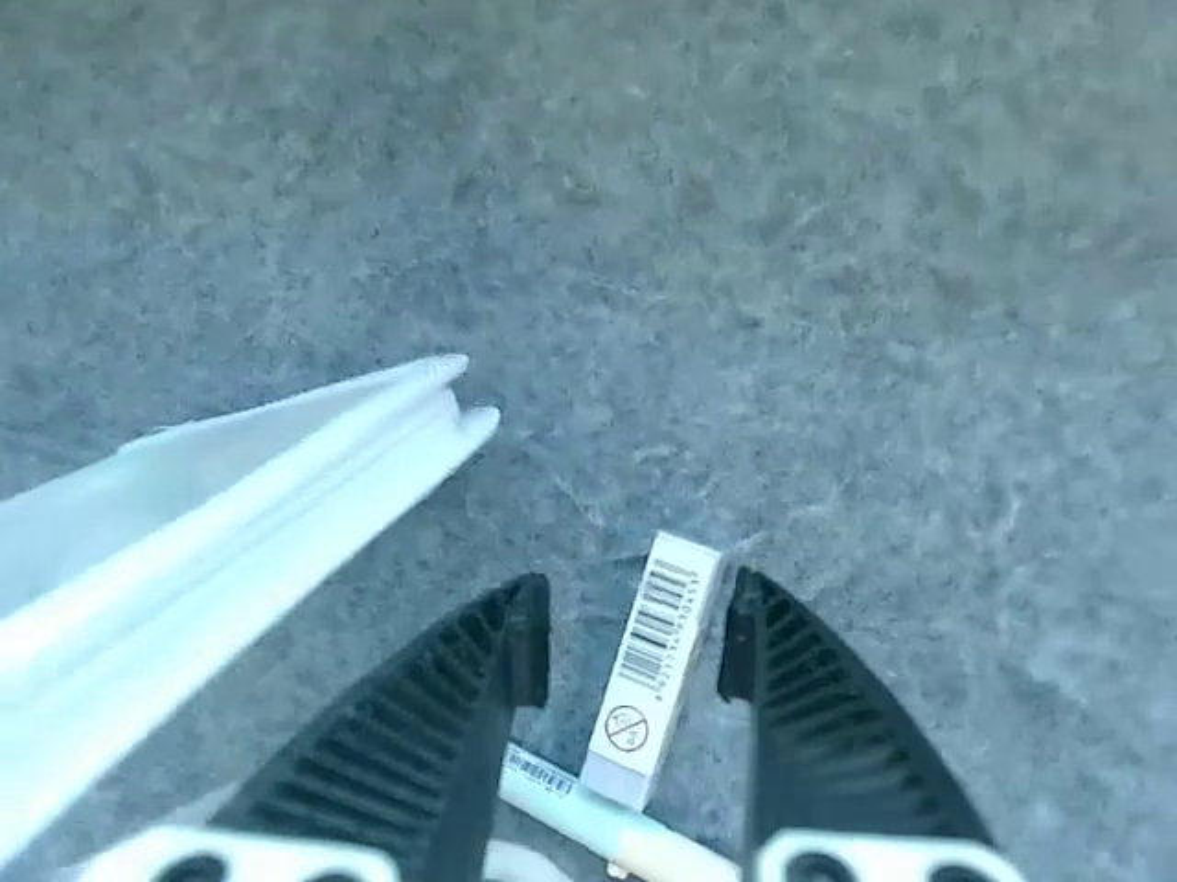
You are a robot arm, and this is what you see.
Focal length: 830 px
Q1. How long is the small white labelled block in actual size? (Unit: inches) Number only.
A1. 2.3

Q2. the small white labelled block broader than 1.3 inches
Answer yes or no.
A2. no

